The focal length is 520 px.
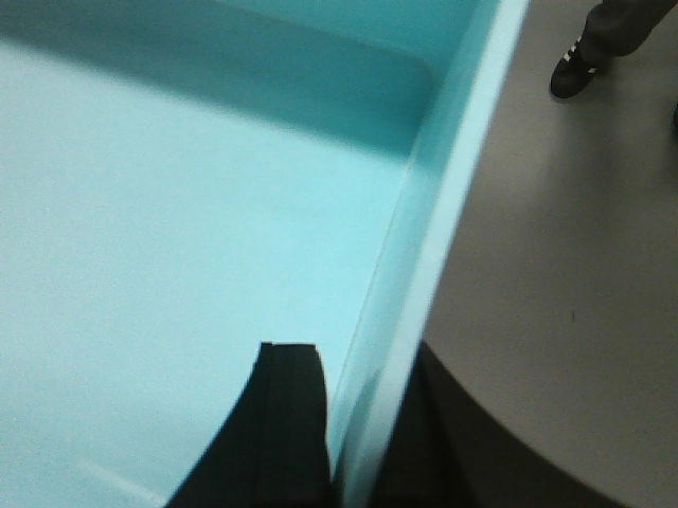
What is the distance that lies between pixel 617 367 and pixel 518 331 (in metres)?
0.224

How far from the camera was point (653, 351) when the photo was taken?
1151 millimetres

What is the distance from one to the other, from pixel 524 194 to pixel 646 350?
1.412 feet

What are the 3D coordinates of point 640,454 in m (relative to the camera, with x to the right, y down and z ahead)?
(0.647, 0.467, 1.128)

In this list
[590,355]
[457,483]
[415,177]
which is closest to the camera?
[457,483]

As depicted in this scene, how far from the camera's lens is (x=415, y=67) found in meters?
0.211

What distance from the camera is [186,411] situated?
0.663ft

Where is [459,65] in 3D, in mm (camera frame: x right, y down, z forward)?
(40, -57, 173)

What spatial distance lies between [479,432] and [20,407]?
18.8 centimetres

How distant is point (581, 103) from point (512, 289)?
48.1cm

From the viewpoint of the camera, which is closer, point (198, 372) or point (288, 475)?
point (288, 475)

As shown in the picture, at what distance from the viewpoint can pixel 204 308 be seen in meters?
0.202

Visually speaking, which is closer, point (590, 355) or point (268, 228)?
point (268, 228)

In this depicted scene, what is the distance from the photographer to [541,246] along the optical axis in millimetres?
1187

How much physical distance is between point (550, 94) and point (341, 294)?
4.032ft

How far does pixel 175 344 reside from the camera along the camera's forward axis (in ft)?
0.670

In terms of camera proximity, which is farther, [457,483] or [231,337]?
[231,337]

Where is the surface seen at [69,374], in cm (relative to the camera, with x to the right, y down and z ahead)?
(-10.2, 5.2, 20.0)

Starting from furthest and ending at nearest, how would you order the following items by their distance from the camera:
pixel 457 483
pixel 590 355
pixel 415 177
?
pixel 590 355 → pixel 415 177 → pixel 457 483

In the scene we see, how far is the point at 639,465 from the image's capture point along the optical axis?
42.13 inches

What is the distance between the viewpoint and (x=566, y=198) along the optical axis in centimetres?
121.2

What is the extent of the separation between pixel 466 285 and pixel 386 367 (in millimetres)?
1130

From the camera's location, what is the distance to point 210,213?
19.8 cm
